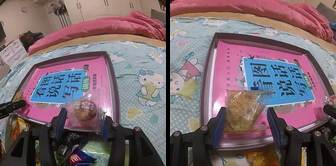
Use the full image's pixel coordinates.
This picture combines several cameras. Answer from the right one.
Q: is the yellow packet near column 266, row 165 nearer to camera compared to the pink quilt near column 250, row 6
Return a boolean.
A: true
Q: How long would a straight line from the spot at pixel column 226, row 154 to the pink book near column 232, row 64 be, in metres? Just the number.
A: 0.158
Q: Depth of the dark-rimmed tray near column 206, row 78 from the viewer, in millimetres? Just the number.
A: 133
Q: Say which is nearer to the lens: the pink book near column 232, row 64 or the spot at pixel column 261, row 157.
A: spot at pixel column 261, row 157
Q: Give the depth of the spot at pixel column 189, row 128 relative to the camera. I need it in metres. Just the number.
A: 0.101
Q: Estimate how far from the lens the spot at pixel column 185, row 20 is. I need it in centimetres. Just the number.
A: 26.4
